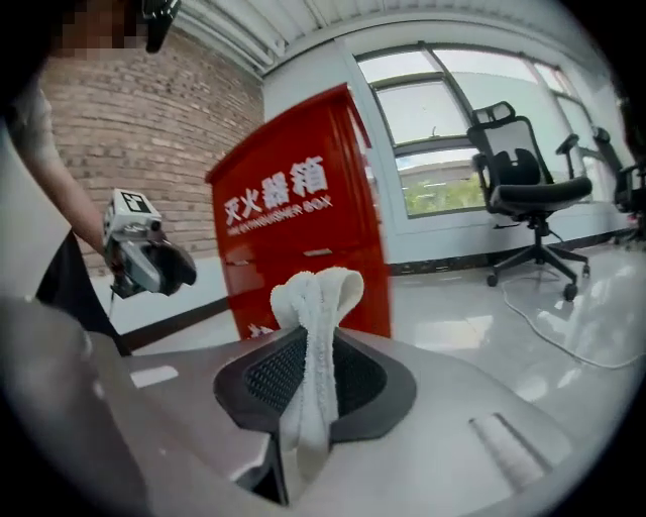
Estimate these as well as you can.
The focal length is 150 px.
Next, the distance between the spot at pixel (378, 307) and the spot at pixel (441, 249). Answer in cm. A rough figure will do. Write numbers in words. One hundred four centimetres
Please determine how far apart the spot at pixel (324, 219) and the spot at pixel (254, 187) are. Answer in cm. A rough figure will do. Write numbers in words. Fourteen centimetres
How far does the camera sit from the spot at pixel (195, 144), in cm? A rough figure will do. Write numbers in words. Seventy-four centimetres
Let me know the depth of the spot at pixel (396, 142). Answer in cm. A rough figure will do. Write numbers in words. One hundred fourteen centimetres
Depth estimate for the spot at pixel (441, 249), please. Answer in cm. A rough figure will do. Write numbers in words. Eighty-eight centimetres
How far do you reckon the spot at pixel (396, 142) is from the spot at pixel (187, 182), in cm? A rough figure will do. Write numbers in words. One hundred sixty-nine centimetres
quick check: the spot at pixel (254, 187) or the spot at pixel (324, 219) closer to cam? The spot at pixel (324, 219)
